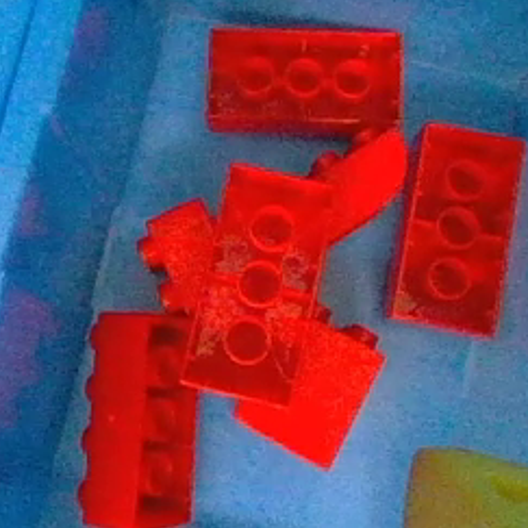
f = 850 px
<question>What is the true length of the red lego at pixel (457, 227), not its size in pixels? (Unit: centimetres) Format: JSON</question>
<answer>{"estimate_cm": 6.2}</answer>
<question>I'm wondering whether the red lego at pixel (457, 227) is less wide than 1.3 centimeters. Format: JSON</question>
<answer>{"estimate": false}</answer>
